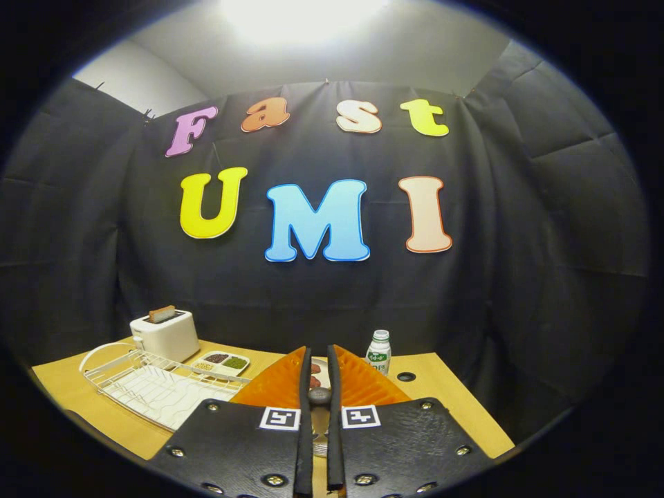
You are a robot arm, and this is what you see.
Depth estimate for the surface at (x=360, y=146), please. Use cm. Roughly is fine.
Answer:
The surface at (x=360, y=146) sits about 75 centimeters away.
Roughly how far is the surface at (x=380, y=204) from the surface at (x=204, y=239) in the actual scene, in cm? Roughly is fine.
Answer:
About 64 centimeters apart.
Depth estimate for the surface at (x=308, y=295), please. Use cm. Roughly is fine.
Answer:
72 centimeters, roughly.
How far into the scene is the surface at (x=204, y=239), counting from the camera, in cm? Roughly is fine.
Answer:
It's about 74 centimeters away.
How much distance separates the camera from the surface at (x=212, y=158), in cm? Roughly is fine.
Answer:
Roughly 78 centimeters.
